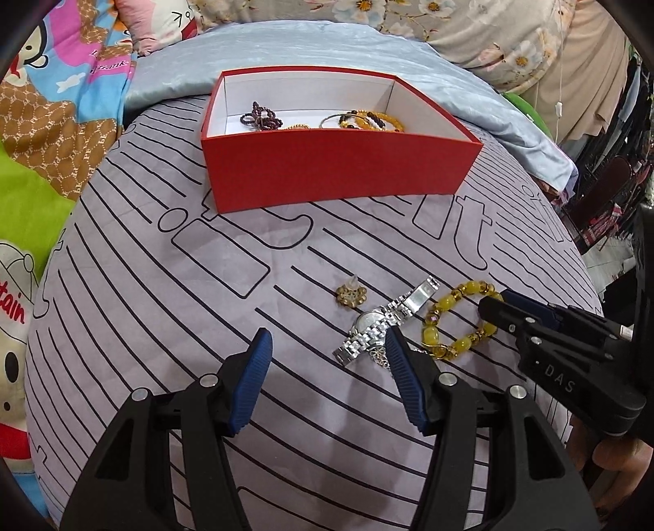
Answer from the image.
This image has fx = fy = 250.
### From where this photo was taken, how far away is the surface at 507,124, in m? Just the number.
0.386

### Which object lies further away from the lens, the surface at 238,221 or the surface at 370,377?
surface at 238,221

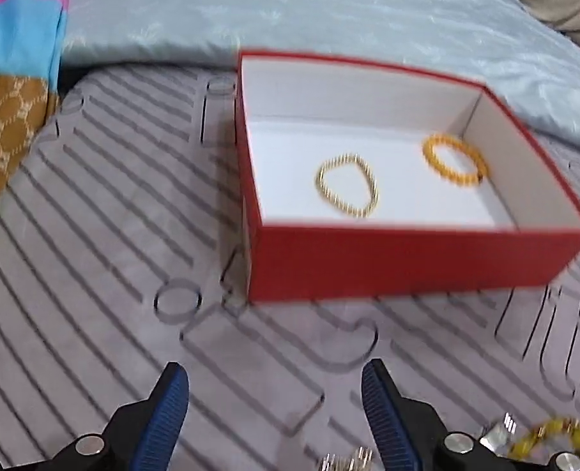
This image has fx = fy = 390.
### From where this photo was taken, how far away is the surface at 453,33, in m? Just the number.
0.512

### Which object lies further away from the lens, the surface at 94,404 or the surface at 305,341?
surface at 305,341

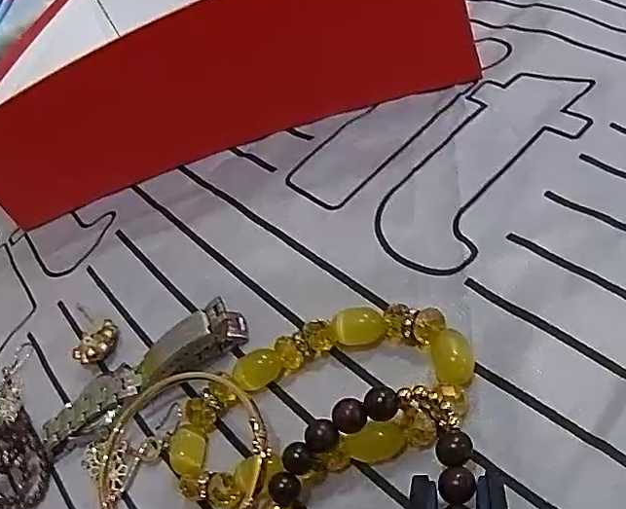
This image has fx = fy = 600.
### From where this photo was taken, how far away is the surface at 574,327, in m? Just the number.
0.139

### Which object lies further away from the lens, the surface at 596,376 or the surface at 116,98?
surface at 116,98

